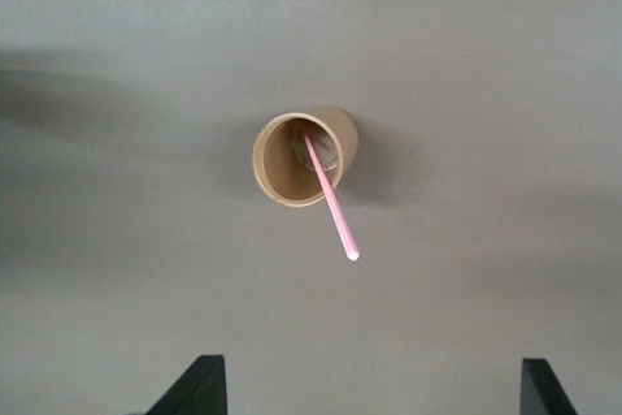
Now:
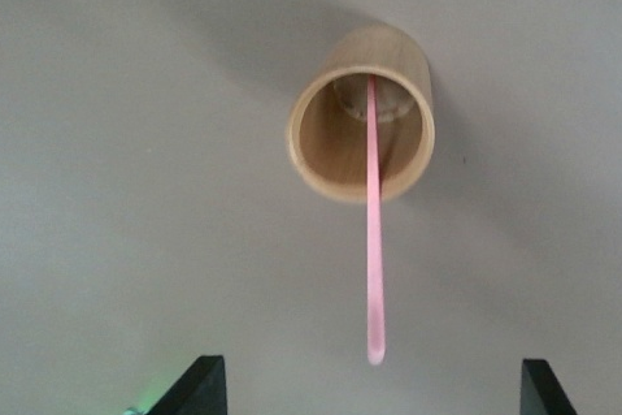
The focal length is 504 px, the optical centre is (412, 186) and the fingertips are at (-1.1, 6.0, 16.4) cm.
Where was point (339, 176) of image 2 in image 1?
[310, 195]
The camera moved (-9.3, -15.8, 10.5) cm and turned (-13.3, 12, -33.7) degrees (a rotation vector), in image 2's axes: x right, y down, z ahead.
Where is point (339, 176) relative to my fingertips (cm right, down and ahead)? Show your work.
In image 1: (310, 195)
Lens distortion: small
Corrected for the turn = (310, 195) rotated by (13.3, -12, 33.7) degrees = (243, -18)
Shift in y = -18 - 176 = -194 px
Pixels from centre = -18 - 186 = -204 px
Depth = (focal length × move down - pixels from centre × move ahead) / shift = (504 × (-15.8) - (-204) × 10.5) / (-194) = (-7963.2 - (-2142)) / (-194) = -5821.2 / (-194) = 30.0 cm
Right of the camera = (x - centre x) × depth / focal length = (339 - 412) × 30.0 / 504 = -4.3 cm
Down from the camera = (y - centre y) × depth / focal length = (176 - 186) × 30.0 / 504 = -0.6 cm
From the fingertips = (right, down, depth) - fingertips = (-4.3, -0.6, 30.0) - (-1.1, 6.0, 16.4) = (-3.2, -6.6, 13.6) cm
Between the fingers? no
